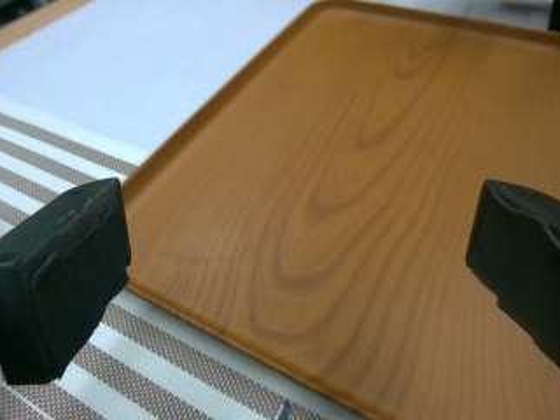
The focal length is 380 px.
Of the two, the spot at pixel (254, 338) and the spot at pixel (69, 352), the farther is the spot at pixel (254, 338).
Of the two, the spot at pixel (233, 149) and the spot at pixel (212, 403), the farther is the spot at pixel (233, 149).
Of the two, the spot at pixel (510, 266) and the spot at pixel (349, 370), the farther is the spot at pixel (349, 370).
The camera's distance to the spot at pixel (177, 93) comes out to 33 cm.
